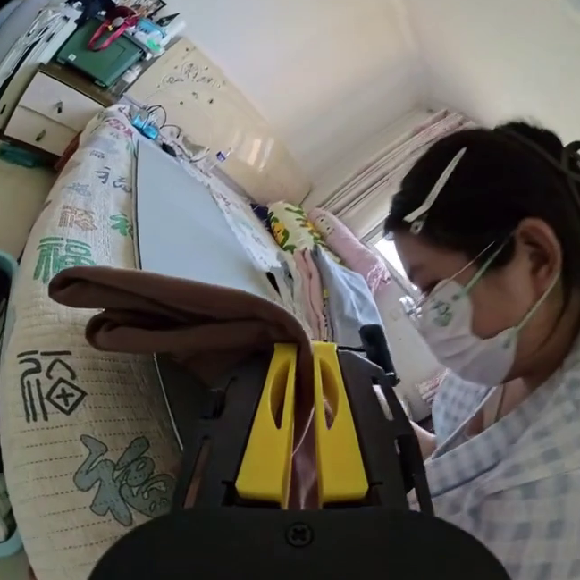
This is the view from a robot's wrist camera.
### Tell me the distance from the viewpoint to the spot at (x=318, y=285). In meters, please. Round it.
roughly 0.83 meters

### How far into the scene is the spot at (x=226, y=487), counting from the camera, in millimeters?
roughly 53 millimeters

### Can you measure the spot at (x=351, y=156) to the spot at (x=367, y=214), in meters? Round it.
roughly 0.82 meters

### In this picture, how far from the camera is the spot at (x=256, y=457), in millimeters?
roughly 62 millimeters

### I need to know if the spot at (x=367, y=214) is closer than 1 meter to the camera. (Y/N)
N

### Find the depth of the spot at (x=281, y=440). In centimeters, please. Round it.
roughly 7 centimeters

